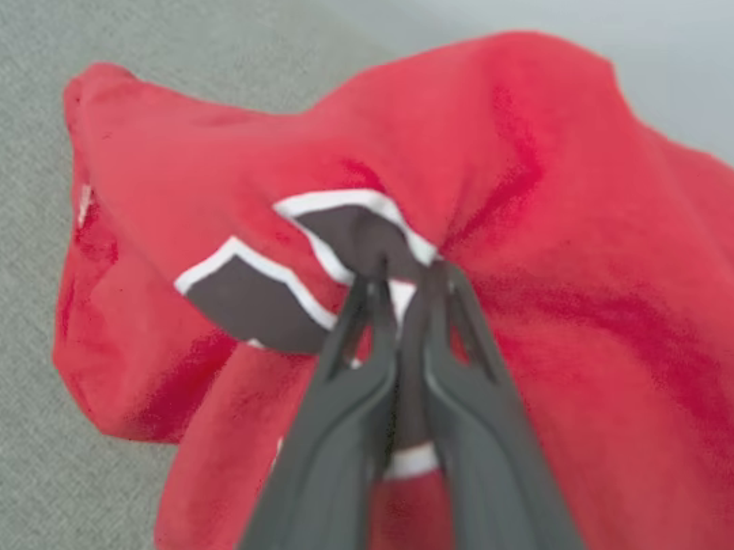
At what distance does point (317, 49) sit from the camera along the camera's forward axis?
1.145 ft

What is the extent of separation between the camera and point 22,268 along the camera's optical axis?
0.270 meters

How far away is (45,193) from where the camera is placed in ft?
0.938

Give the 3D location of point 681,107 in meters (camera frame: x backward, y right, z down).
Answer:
(-0.405, 0.200, -0.107)

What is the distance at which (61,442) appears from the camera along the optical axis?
0.244 meters

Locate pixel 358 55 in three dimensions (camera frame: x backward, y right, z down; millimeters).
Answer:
(-353, -5, -119)

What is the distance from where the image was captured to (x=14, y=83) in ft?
1.023

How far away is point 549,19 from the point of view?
423 millimetres

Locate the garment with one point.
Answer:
(598, 208)

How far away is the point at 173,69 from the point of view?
32.6cm

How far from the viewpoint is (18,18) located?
33.1 cm
